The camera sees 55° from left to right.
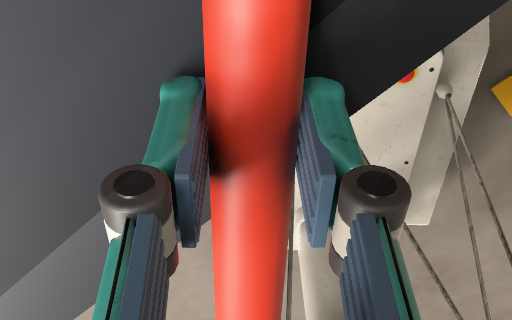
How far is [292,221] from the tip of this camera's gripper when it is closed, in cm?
49.2

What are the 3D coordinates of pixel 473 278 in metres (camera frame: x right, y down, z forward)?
(0.685, 0.373, 1.538)

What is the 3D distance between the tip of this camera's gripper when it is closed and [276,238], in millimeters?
33

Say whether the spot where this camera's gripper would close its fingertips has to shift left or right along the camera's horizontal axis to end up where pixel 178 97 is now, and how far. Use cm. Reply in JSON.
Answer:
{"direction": "left", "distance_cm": 2.0}

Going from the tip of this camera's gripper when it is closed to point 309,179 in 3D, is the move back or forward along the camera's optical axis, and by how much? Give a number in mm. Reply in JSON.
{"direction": "back", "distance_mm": 18}

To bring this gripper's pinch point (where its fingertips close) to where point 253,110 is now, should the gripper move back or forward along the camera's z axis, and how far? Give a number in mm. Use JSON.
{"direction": "back", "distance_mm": 18}

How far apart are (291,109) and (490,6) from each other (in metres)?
0.061

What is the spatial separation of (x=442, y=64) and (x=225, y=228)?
866mm

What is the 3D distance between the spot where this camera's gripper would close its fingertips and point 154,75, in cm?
3.4

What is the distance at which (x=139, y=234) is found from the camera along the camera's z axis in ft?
0.304

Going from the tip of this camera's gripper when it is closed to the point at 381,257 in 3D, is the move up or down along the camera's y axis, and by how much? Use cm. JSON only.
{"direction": "down", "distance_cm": 2.3}

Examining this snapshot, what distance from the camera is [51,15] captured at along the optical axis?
0.129 m

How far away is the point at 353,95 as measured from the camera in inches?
5.74

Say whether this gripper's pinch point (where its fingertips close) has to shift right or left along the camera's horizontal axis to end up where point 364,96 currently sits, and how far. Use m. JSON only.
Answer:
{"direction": "right", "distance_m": 0.033}

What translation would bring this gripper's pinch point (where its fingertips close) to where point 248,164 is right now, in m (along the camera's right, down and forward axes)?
(-0.001, 0.006, -0.008)

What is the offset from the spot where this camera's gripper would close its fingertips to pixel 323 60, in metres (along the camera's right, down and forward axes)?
(0.020, -0.023, 0.002)

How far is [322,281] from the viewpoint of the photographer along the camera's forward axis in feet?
2.885

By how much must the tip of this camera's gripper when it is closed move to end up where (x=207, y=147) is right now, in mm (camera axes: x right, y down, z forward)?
(-13, 2, 3)

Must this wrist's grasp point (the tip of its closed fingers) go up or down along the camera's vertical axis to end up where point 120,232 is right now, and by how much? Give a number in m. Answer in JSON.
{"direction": "down", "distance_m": 0.020}
